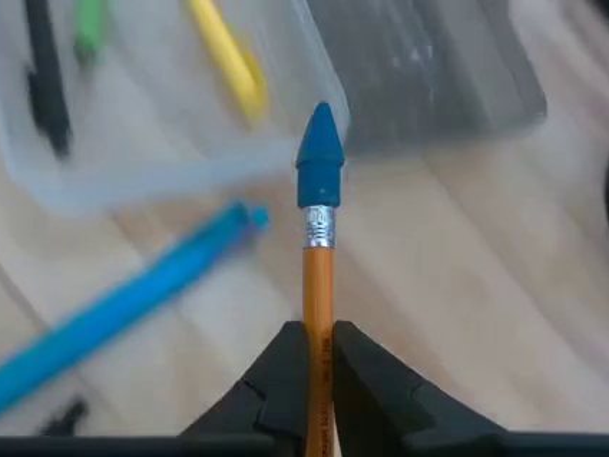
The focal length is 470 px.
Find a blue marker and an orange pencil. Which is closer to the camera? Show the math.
Blue marker: at (62, 348), depth ~ 16.3 cm
Orange pencil: at (320, 159), depth ~ 10.6 cm
Depths: 10.6 < 16.3
Closer to the camera: orange pencil
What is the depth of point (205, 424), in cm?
6.1
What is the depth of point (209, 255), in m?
0.191
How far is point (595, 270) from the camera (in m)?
0.280
